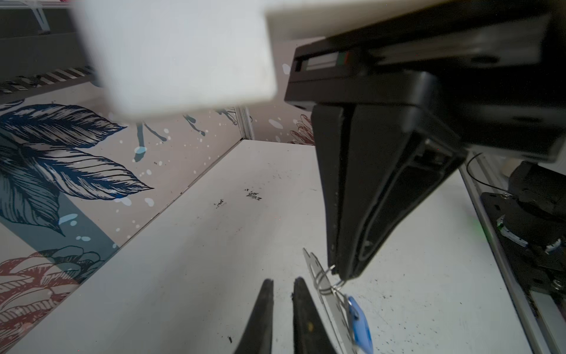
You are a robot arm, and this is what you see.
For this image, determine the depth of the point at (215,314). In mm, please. 322 mm
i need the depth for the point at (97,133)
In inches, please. 17 in
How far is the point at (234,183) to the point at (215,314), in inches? 13 in
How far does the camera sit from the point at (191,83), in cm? 3 cm
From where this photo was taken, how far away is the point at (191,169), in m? 0.66 m
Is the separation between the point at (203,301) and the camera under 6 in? no
